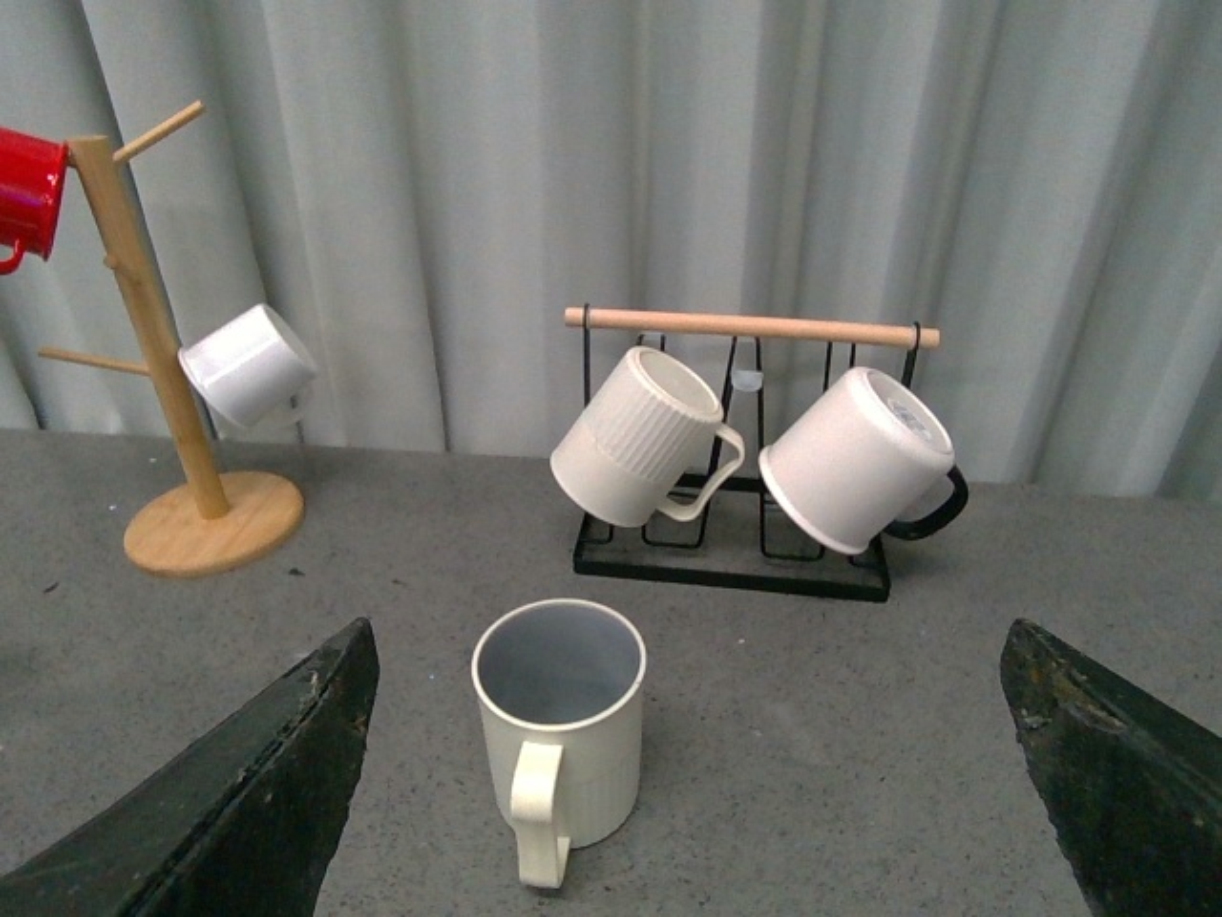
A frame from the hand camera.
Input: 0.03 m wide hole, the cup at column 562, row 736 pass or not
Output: No.
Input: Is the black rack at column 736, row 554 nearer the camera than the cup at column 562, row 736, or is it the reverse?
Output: The closer one is the cup.
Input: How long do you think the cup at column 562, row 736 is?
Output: It comes to about 121 mm.
